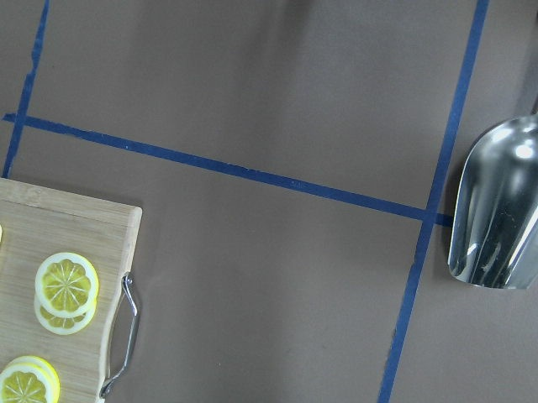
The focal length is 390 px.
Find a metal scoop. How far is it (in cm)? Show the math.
Position in the image: (497, 205)
Edges: (492, 126), (492, 287)
Size in pixels = 287 - 126 = 161 px
Physical size ≈ 13.6 cm
Distance from the camera = focal length × physical size / size in pixels = 390 × 13.6 / 161 = 32.9 cm
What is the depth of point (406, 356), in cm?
34.9
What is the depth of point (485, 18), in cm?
34.7
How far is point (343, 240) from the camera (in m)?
0.355
